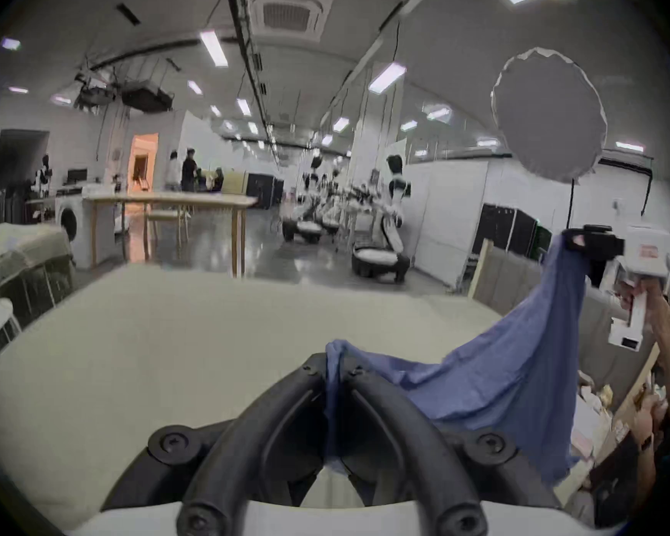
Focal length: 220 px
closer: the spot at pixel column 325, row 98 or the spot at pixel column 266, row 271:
the spot at pixel column 266, row 271
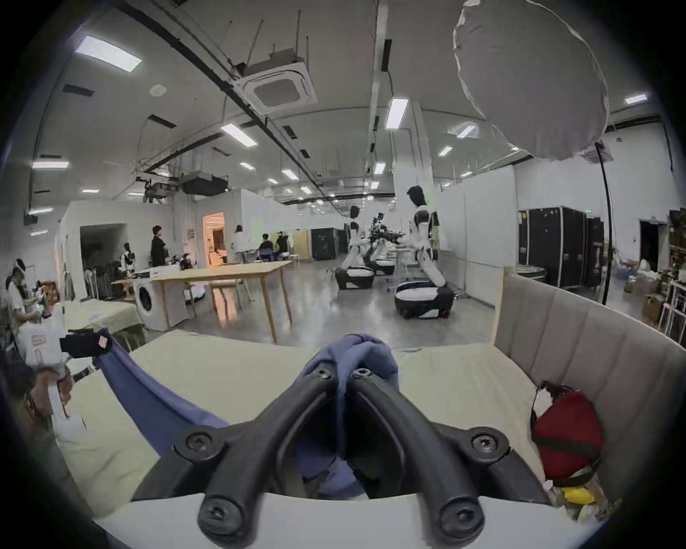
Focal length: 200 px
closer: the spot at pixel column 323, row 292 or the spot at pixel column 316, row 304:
the spot at pixel column 316, row 304
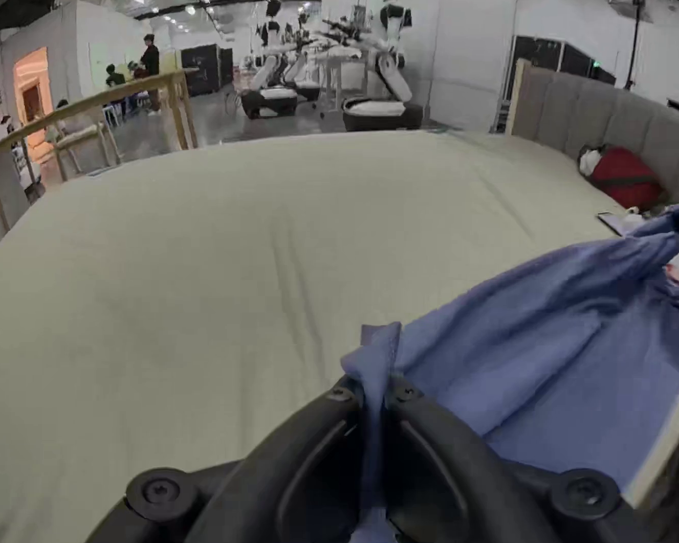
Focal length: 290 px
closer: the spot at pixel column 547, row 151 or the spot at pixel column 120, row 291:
the spot at pixel column 120, row 291
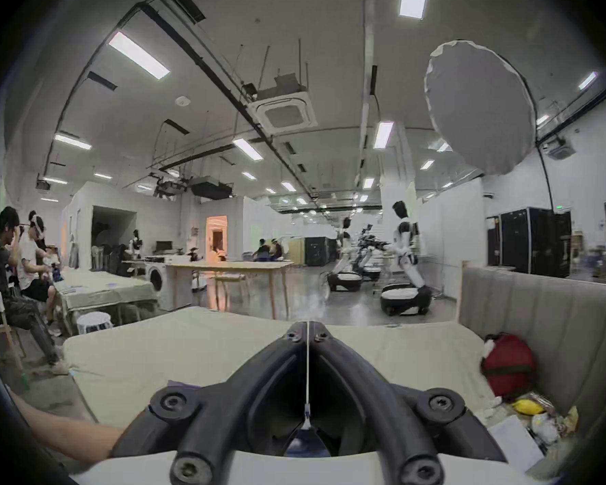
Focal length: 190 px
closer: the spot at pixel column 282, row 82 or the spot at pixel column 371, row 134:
the spot at pixel column 282, row 82
